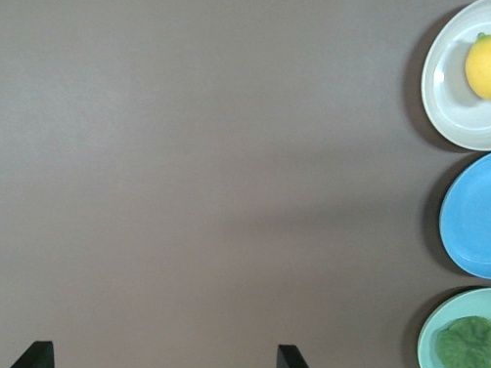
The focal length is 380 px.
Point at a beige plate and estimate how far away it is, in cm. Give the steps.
Position in the image: (449, 91)
Edges: (460, 11), (460, 145)
Size in the image = 145 - 11 = 134 px
Actual size ~ 17.2 cm
Distance = focal length * actual size / size in the image = 380 * 17.2 / 134 = 48.8 cm
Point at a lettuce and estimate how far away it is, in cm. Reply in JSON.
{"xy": [468, 346], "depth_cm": 60.1}
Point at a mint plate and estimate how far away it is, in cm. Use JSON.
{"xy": [431, 359], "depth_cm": 60.8}
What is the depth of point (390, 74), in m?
0.521
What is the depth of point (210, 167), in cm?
55.2
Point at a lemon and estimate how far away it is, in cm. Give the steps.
Position in the image: (485, 67)
Edges: (482, 34), (482, 98)
Size in the image = 98 - 34 = 64 px
Actual size ~ 7.8 cm
Distance = focal length * actual size / size in the image = 380 * 7.8 / 64 = 46.3 cm
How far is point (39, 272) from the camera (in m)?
0.592
